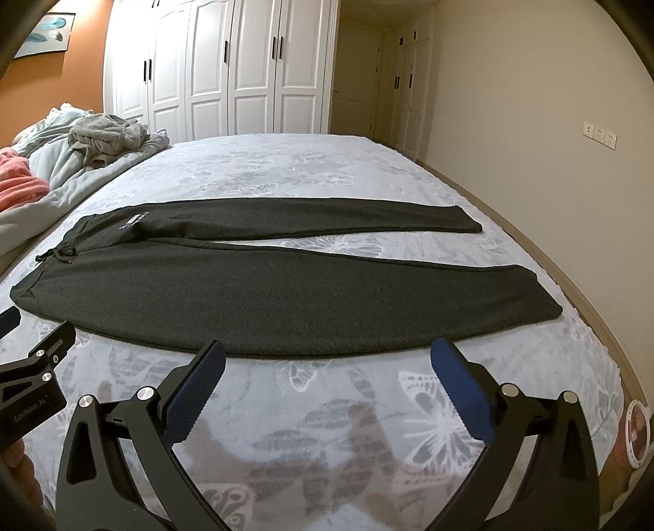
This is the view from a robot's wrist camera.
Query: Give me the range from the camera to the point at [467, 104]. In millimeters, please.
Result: 1711 millimeters.
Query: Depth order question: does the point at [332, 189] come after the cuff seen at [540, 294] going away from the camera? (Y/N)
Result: Y.
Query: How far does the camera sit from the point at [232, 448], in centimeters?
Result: 13.8 centimeters.
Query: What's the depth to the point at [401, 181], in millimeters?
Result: 674 millimeters.
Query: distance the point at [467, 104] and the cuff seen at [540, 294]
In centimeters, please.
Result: 232.2 centimeters.
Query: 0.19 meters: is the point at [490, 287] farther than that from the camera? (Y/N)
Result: Y.
